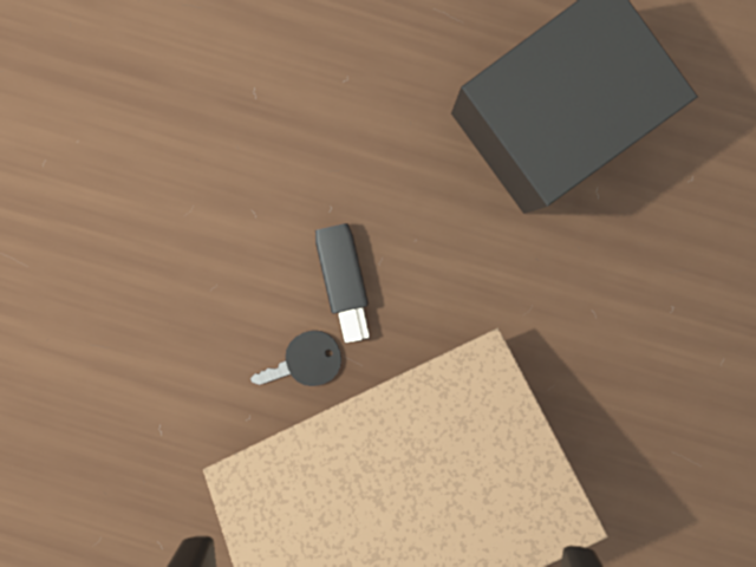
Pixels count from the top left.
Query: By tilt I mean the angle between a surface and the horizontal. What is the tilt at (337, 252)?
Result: 0°.
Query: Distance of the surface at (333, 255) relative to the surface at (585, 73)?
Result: 13.8 centimeters.
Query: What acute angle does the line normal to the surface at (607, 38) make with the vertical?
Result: 0°.
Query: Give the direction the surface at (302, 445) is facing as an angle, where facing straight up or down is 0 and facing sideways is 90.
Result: 23°.
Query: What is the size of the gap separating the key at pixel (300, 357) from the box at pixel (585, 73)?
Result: 11.2 centimeters.
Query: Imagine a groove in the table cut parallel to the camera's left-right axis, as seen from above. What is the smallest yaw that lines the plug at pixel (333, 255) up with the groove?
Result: 77°.
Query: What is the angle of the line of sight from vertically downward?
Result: 3°.
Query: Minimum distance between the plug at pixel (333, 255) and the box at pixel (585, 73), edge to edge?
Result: 7.2 centimeters.
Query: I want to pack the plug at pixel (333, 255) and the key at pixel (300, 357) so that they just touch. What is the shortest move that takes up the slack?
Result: 0.5 centimeters.
